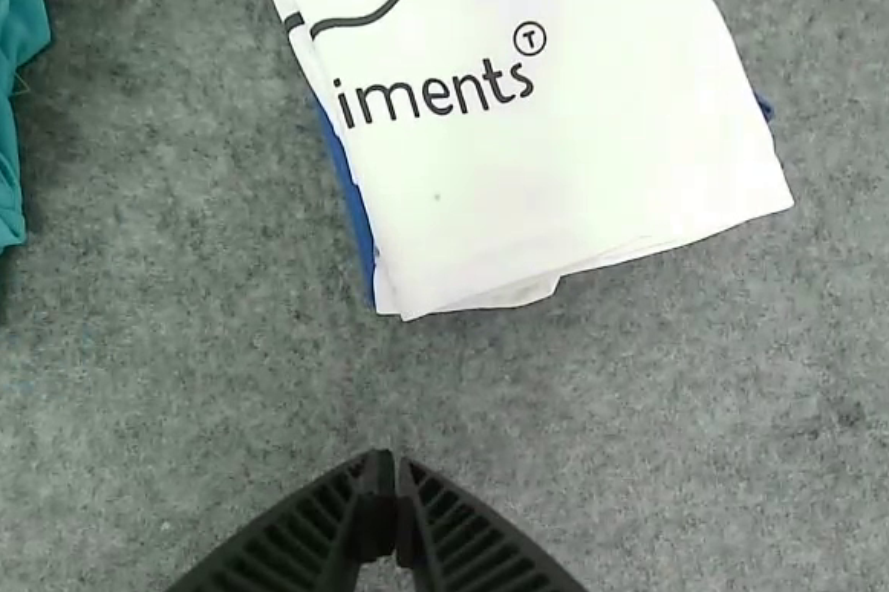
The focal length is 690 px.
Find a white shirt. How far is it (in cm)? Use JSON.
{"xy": [548, 130], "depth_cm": 24.4}
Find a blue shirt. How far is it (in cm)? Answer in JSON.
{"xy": [345, 193], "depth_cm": 26.0}
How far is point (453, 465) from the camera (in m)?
0.270
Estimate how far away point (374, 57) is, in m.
0.232
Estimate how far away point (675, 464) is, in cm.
28.7
